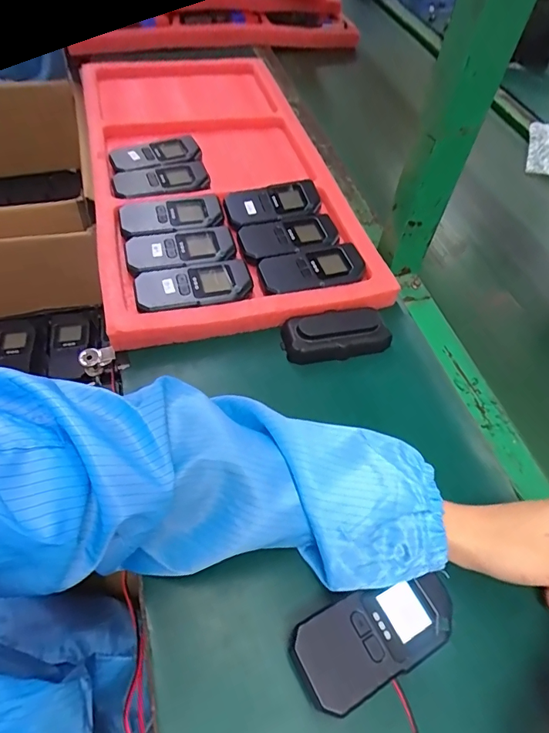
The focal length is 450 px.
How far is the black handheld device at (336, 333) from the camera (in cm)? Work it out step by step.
Opposite edges: (283, 347), (387, 328)
Actual span ≈ 10.8 cm
Span in the image = √((387 − 283)² + (347 − 328)²) = 106 px
Distance = focal length × actual span / span in the image = 450 × 10.8 / 106 = 45.8 cm
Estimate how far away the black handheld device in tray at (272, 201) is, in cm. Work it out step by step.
Opposite edges: (226, 213), (318, 193)
Actual span ≈ 11.6 cm
Span in the image = √((318 − 226)² + (213 − 193)²) = 94 px
Distance = focal length × actual span / span in the image = 450 × 11.6 / 94 = 55.5 cm
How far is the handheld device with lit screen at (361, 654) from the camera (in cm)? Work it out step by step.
Opposite edges: (301, 682), (448, 593)
Actual span ≈ 11.4 cm
Span in the image = √((448 − 301)² + (682 − 593)²) = 172 px
Distance = focal length × actual span / span in the image = 450 × 11.4 / 172 = 29.8 cm
